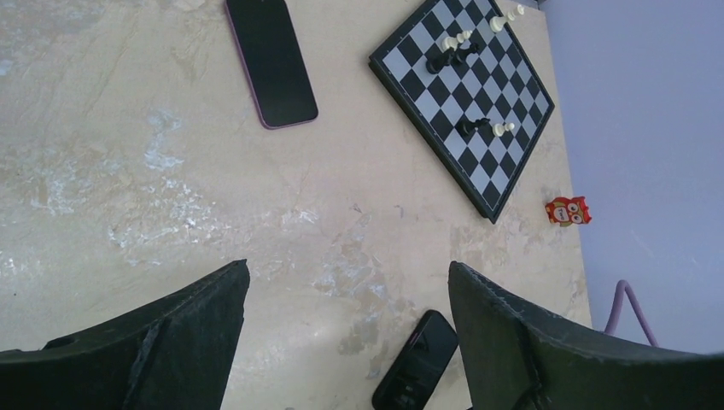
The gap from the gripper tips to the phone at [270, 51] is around 0.338 m.
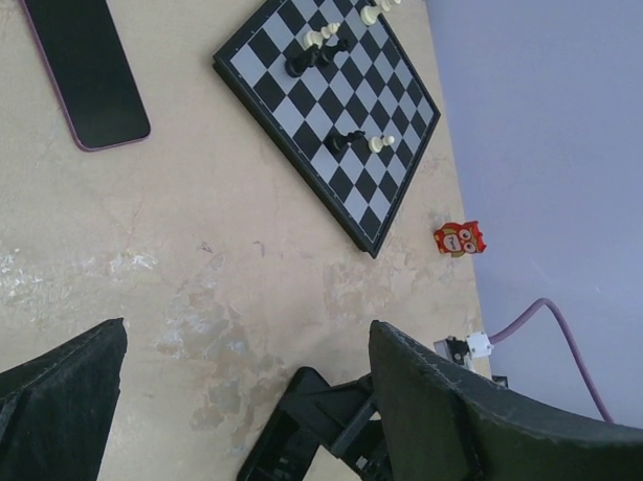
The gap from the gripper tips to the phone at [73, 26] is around 0.353 m.
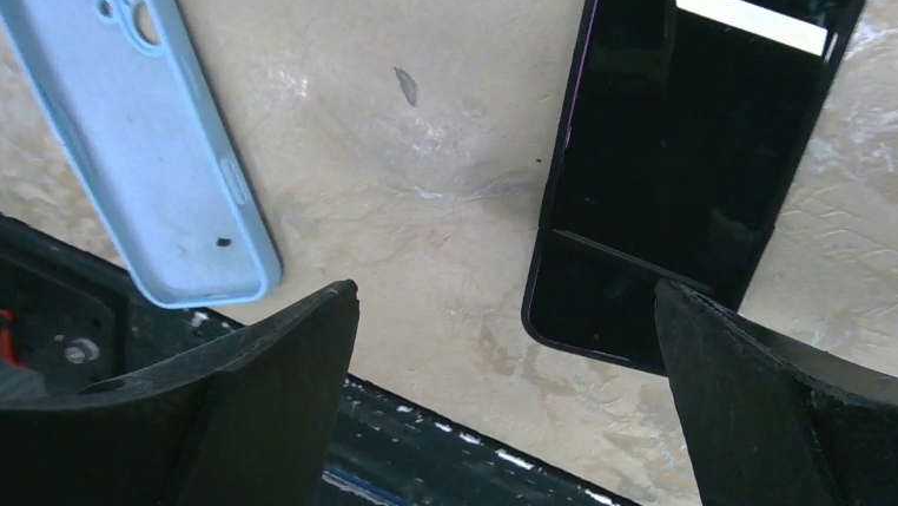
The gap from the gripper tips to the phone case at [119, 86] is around 0.188 m.
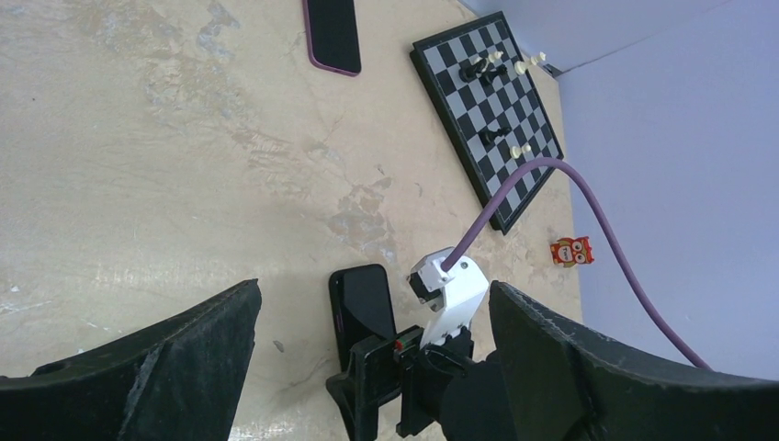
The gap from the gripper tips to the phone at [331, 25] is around 0.414 m.
